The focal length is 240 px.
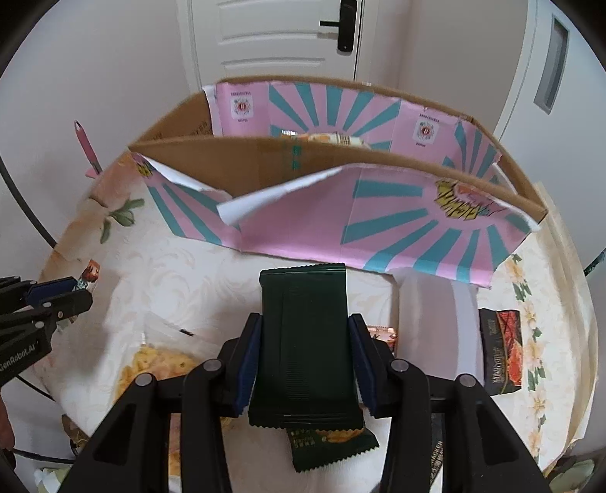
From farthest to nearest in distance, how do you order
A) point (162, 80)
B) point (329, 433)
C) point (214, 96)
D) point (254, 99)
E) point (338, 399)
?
point (162, 80), point (254, 99), point (214, 96), point (329, 433), point (338, 399)

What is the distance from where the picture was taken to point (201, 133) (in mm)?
212

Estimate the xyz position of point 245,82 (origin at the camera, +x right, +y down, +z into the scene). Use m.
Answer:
(-0.068, -0.197, 0.226)

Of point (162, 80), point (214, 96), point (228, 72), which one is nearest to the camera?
point (214, 96)

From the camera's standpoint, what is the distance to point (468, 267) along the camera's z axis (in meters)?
0.162

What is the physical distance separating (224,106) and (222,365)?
28.0 centimetres

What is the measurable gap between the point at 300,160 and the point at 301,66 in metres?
1.033

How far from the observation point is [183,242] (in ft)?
0.661

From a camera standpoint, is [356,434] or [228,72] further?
[228,72]

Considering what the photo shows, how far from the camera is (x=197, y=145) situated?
0.395 feet

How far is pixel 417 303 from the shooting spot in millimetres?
142

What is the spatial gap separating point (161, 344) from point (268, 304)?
0.099 meters

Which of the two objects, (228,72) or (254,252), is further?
(228,72)

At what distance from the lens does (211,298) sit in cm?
16.9

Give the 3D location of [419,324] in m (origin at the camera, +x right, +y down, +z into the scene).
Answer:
(0.075, 0.048, 0.132)

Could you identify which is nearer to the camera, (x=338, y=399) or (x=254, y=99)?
(x=338, y=399)

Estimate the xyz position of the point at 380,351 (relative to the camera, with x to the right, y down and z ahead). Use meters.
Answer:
(0.030, 0.040, 0.082)

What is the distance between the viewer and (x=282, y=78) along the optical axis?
8.62 inches

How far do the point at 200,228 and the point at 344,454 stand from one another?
0.198m

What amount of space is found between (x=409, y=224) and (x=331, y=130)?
17.5 cm

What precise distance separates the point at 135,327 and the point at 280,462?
5.84 inches

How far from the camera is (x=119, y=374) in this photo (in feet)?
0.399

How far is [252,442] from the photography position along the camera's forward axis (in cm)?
10.6
